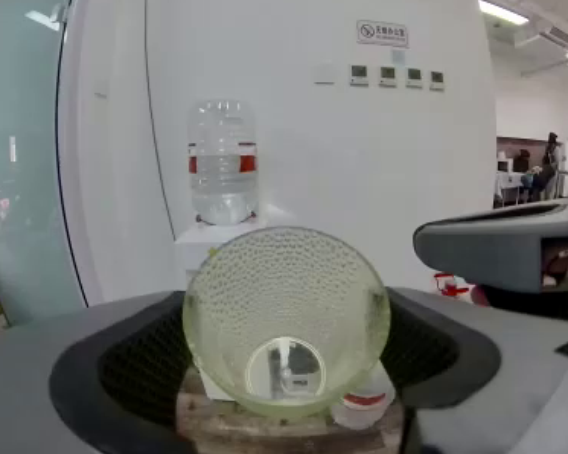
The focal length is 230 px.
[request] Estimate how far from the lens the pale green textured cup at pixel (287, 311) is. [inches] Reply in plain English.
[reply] The pale green textured cup at pixel (287, 311) has a depth from the camera of 4.6 in.
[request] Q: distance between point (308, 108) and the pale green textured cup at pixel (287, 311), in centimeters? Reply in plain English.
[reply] The distance separating point (308, 108) and the pale green textured cup at pixel (287, 311) is roughly 96.6 cm.
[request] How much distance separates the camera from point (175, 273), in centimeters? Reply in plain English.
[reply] Point (175, 273) sits 110.3 cm from the camera.
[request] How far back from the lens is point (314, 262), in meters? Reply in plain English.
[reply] From the viewpoint of this photo, point (314, 262) is 0.113 m away.
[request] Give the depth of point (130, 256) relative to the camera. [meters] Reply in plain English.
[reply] Point (130, 256) sits 1.077 m from the camera.
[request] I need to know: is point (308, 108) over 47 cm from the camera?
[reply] Yes.
